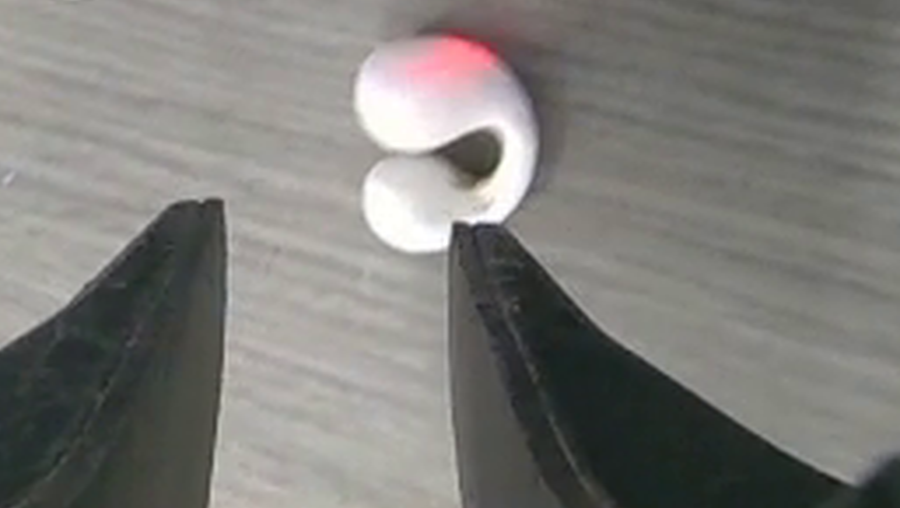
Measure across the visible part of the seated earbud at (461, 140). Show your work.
Real size ~ 1.9 cm
Edges: (384, 148), (537, 134)
Size in pixels = sqrt((537 - 384)**2 + (148 - 134)**2) = 154 px
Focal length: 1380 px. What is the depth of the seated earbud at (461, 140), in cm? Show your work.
Depth = focal length * real size / size in pixels = 1380 * 1.9 / 154 = 17.0 cm
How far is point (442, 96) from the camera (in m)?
0.17
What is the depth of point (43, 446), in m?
0.08
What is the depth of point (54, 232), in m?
0.22
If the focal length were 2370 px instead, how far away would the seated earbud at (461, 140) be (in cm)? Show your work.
Depth = focal length * real size / size in pixels = 2370 * 1.9 / 154 = 29.2 cm
